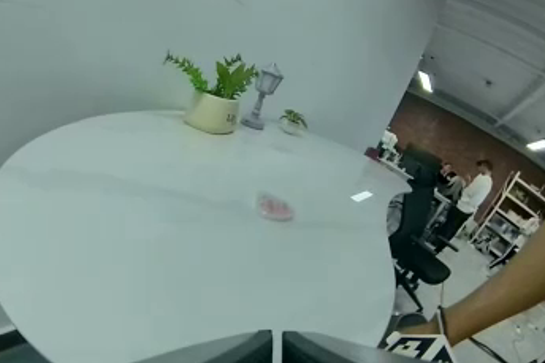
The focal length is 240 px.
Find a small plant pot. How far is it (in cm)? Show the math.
Location: (211, 113)
Opposite edges: (189, 109), (236, 119)
Size in pixels = sqrt((236 - 189)^2 + (119 - 109)^2) = 48 px
Real size ≈ 10.2 cm
Distance = focal length * real size / size in pixels = 240 * 10.2 / 48 = 51.0 cm
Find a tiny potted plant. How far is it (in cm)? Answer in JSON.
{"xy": [293, 122], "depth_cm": 77.3}
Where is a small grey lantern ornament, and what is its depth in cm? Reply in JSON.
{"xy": [268, 80], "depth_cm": 60.8}
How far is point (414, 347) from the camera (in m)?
0.214
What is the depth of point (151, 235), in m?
0.197
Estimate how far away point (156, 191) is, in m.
0.253
